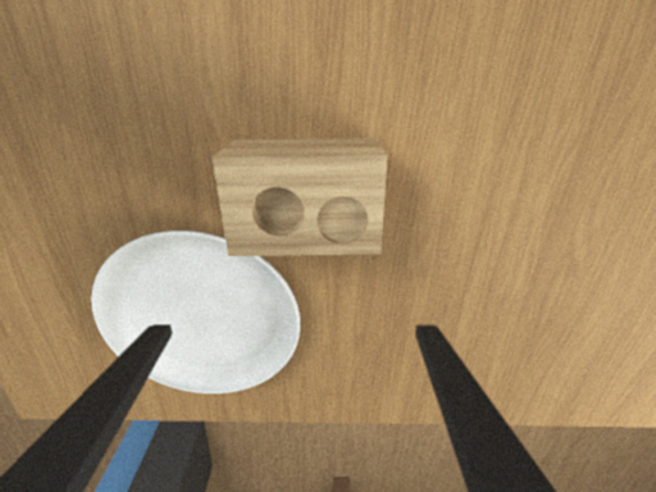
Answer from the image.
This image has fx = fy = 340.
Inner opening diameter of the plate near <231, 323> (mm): 195 millimeters
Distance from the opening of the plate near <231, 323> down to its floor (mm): 16 millimeters
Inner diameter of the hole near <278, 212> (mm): 37 millimeters
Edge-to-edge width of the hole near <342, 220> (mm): 37 millimeters
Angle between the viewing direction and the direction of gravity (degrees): 27 deg
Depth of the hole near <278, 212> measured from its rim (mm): 14 millimeters
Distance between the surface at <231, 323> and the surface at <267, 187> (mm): 185 millimeters
